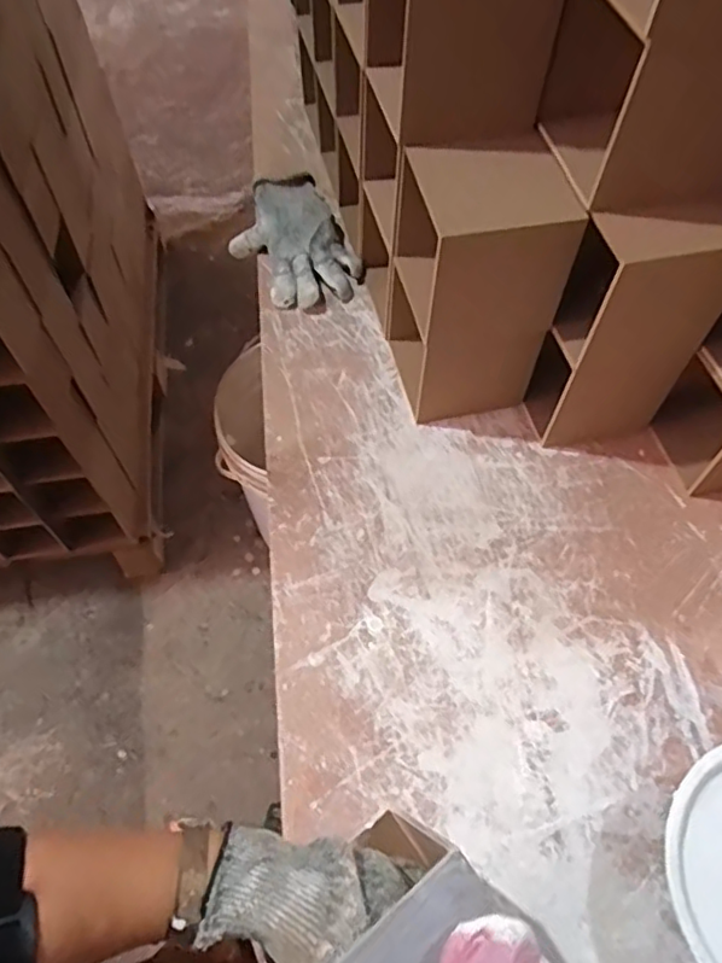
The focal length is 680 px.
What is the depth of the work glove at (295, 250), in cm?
75.6
